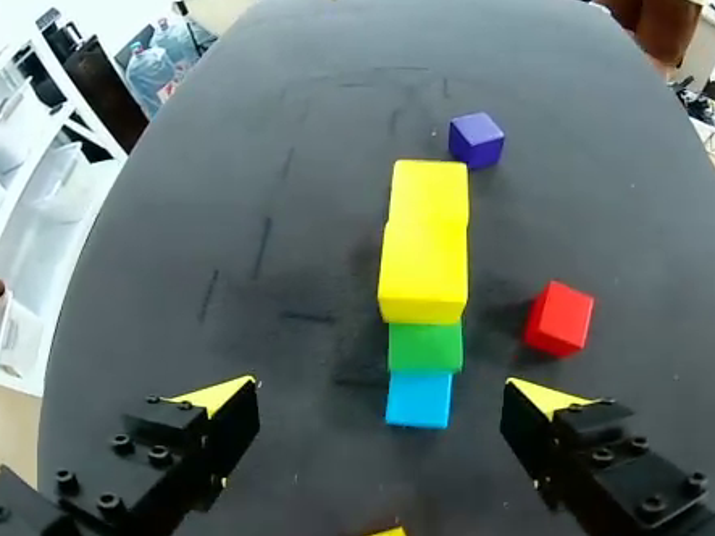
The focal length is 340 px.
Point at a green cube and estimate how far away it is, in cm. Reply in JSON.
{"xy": [418, 347], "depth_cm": 13.6}
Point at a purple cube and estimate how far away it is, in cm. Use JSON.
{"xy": [476, 138], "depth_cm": 22.4}
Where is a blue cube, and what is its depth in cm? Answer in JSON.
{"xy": [418, 396], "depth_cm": 15.3}
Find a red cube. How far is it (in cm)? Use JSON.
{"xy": [562, 312], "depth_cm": 16.5}
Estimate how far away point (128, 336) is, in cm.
20.9
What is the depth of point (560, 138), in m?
0.261
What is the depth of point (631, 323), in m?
0.184
